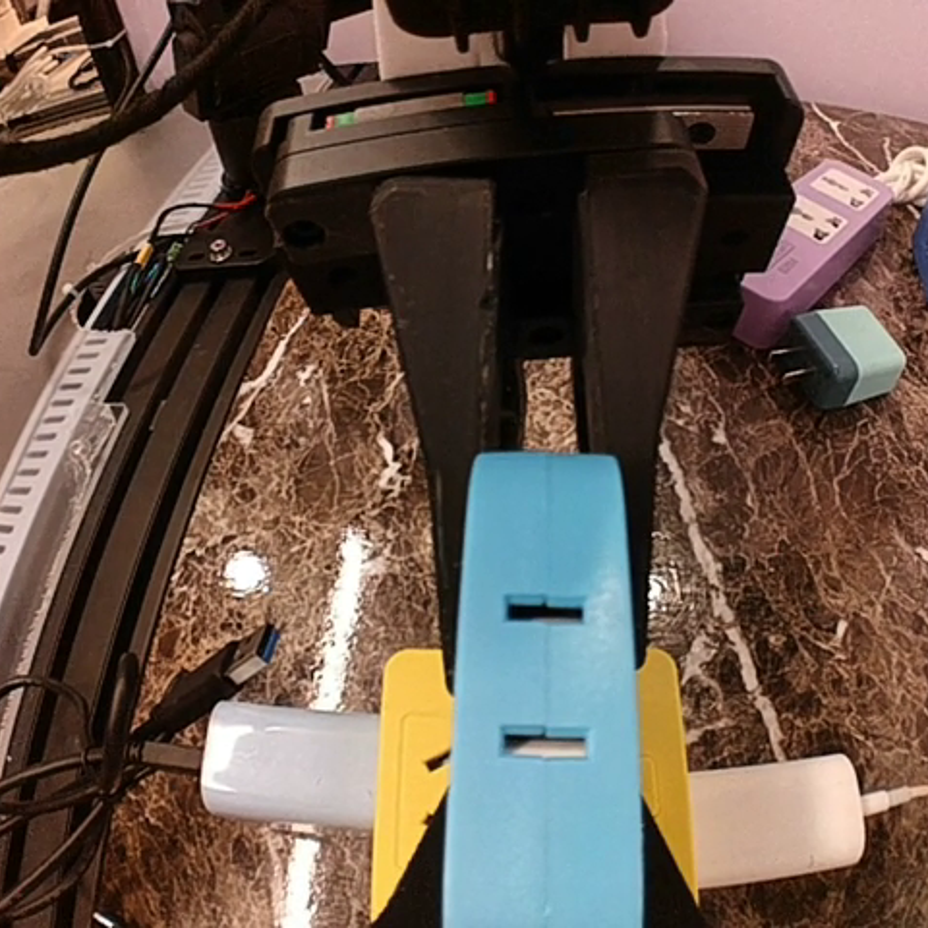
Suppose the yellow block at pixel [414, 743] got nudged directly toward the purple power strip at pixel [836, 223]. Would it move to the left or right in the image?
right
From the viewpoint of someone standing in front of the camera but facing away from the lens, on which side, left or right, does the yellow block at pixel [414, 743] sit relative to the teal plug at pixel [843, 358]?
left
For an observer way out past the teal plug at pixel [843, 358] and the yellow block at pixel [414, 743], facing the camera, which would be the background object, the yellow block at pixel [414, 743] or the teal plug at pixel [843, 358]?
the yellow block
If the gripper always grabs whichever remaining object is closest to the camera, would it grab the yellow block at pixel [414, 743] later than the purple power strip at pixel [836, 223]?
no
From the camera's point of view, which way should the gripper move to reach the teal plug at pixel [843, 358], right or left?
right
